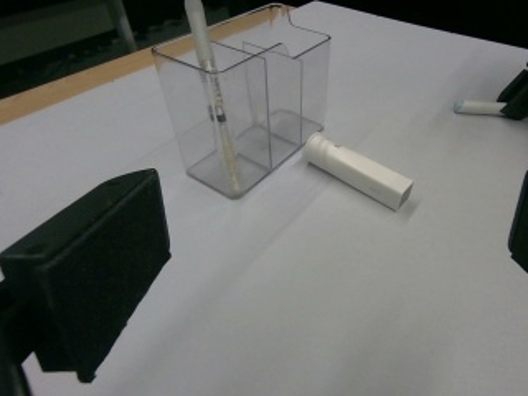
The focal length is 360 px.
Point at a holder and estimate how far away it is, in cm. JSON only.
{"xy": [268, 80], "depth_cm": 24.1}
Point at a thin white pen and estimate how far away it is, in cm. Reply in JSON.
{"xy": [477, 108], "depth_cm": 36.5}
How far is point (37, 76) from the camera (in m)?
1.670
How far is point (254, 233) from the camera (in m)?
0.251
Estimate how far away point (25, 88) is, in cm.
165.7
